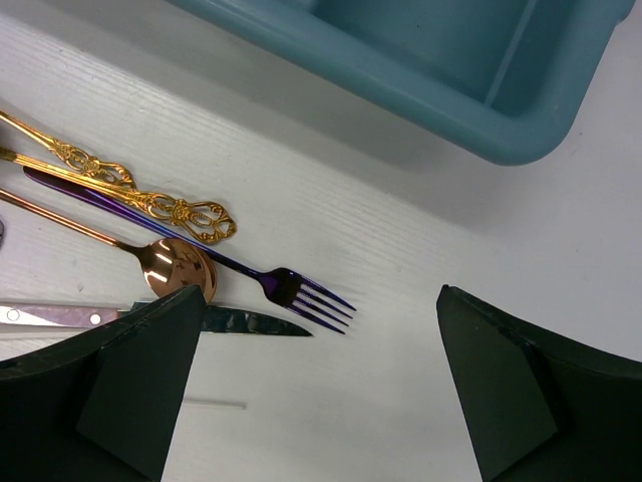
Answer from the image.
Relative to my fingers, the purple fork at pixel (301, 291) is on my left.
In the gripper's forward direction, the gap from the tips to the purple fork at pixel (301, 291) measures 2.3 inches.
